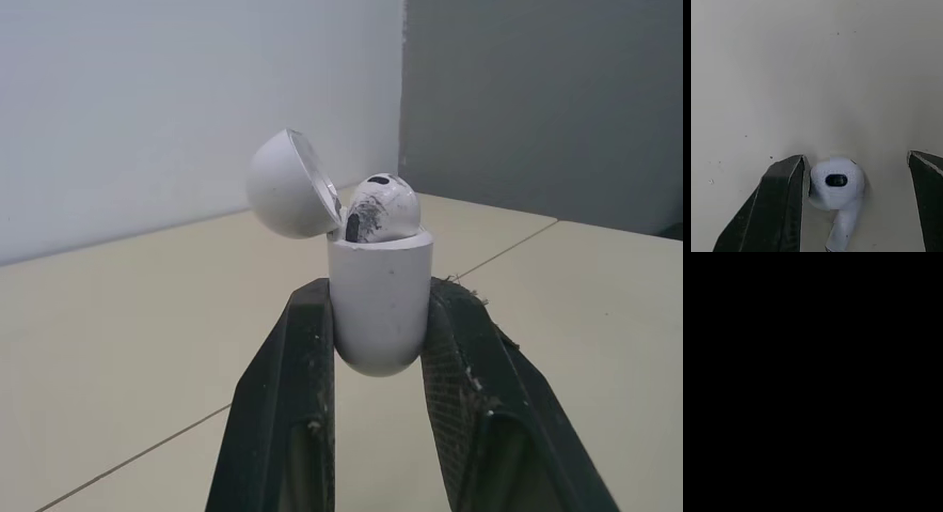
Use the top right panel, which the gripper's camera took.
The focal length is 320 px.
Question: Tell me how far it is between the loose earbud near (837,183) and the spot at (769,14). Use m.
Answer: They're about 0.055 meters apart.

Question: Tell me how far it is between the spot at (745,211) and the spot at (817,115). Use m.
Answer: They're about 0.041 meters apart.

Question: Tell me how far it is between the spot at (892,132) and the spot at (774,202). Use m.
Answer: They're about 0.047 meters apart.

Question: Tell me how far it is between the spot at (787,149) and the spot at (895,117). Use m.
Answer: They're about 0.036 meters apart.

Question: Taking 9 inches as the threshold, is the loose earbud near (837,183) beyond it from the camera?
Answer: No.

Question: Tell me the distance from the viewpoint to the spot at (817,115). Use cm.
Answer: Its depth is about 10.2 centimeters.

